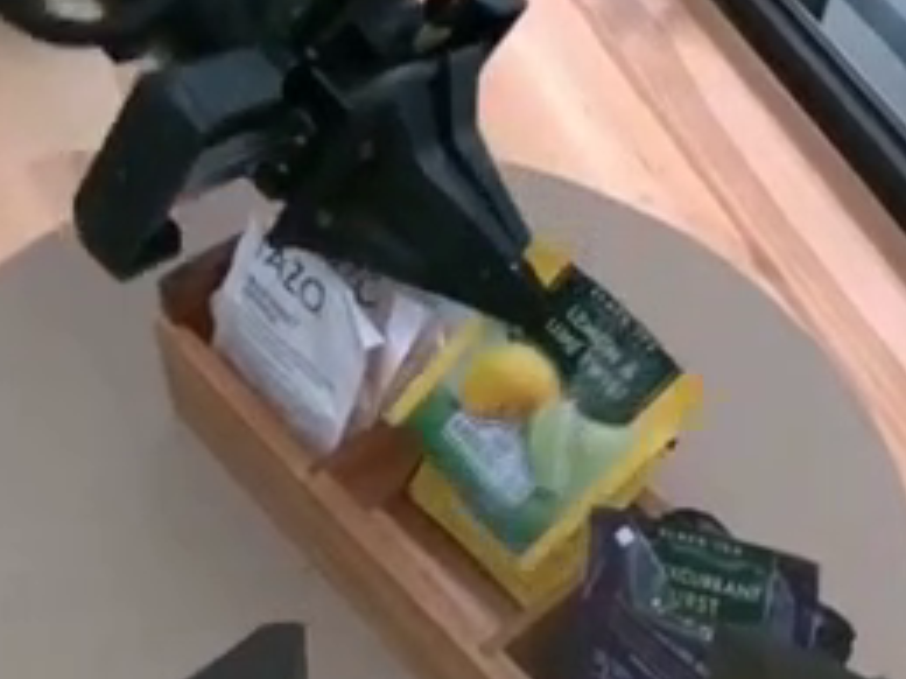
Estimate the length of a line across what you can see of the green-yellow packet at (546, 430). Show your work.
Actual size ≈ 7.0 cm
Opposite edges: (447, 342), (625, 500)
Size in pixels = √((625 - 447)² + (500 - 342)²) = 238 px
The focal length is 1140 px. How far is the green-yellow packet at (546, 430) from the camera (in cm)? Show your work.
Depth = focal length · actual size / size in pixels = 1140 · 7.0 / 238 = 33.5 cm
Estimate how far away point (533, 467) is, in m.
0.33
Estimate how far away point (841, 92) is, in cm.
50.0
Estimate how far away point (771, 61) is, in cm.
53.2
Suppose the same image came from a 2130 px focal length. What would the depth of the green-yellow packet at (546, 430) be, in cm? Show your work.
Depth = focal length · actual size / size in pixels = 2130 · 7.0 / 238 = 62.6 cm
